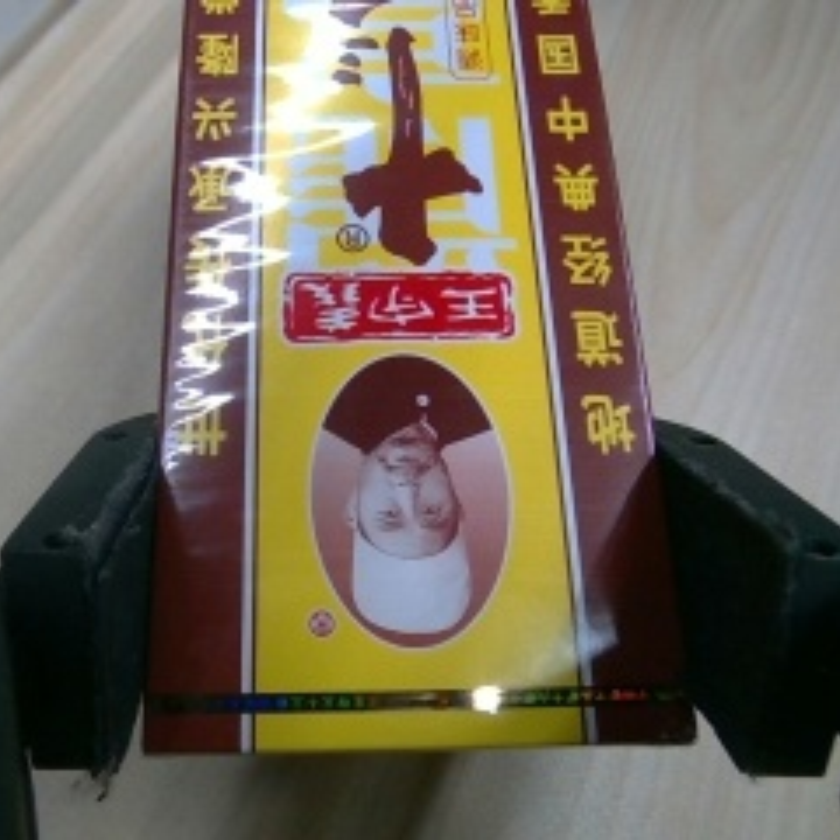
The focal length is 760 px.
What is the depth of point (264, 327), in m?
0.08
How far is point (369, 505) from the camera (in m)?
0.08
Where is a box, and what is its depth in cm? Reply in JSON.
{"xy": [411, 575], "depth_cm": 7.4}
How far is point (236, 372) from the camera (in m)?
0.08
